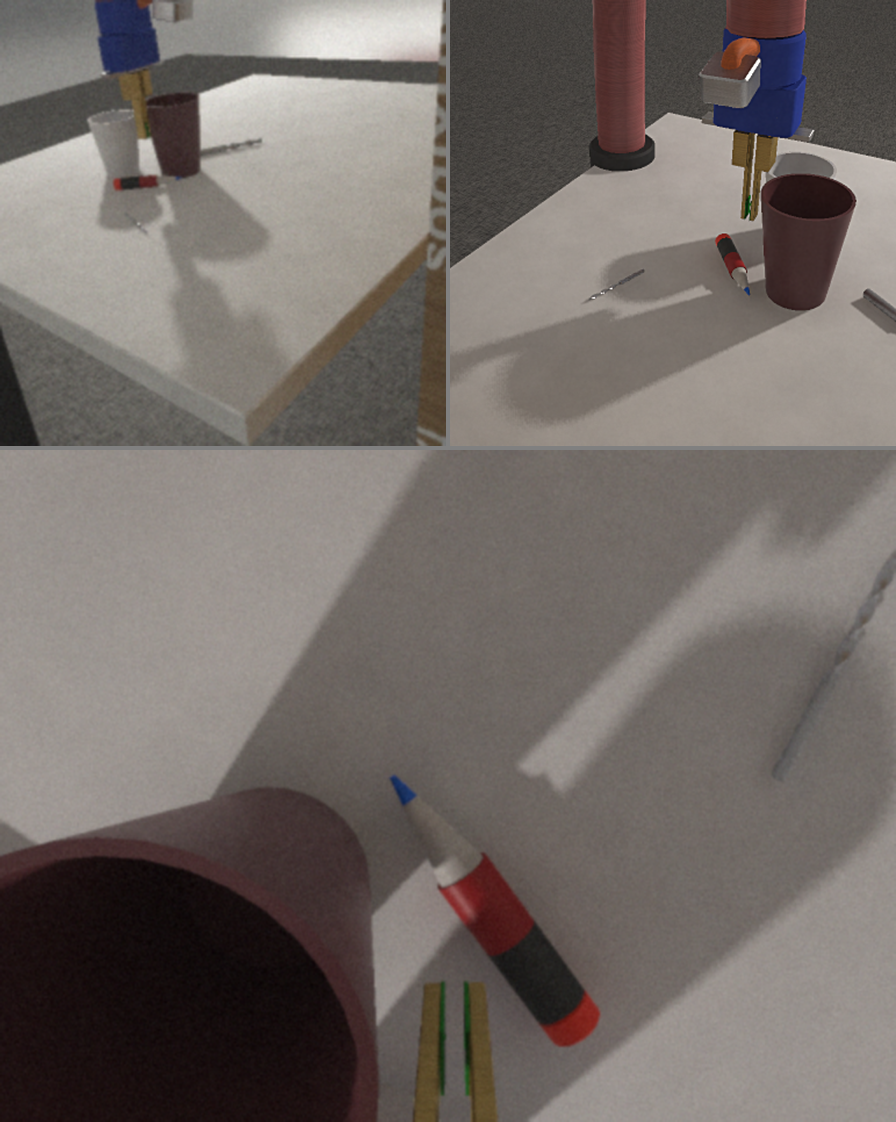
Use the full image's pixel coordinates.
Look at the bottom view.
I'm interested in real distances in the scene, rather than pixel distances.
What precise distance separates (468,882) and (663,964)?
0.238ft

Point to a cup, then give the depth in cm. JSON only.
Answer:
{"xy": [192, 968], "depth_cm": 21.5}

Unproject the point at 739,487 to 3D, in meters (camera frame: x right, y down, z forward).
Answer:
(0.082, -0.084, 0.209)

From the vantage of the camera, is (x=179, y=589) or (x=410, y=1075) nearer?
(x=179, y=589)

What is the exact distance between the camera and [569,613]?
21.6 centimetres

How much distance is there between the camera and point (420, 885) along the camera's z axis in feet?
0.757

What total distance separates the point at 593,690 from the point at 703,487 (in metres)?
0.064

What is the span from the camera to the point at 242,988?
0.718 feet

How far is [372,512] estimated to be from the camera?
0.210 m

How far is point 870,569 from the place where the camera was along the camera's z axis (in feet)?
0.700

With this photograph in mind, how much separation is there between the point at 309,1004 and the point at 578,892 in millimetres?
87

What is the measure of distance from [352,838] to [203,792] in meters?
0.048

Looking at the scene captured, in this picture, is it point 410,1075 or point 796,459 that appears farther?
point 410,1075

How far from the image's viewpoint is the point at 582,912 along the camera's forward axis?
0.762ft

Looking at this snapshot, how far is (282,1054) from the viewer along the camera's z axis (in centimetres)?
18.8

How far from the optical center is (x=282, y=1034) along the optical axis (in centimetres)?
19.7

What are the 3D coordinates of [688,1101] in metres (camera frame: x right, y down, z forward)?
(0.079, 0.103, 0.244)

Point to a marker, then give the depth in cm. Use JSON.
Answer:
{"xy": [503, 926], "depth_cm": 21.5}

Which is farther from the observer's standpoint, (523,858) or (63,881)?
(523,858)
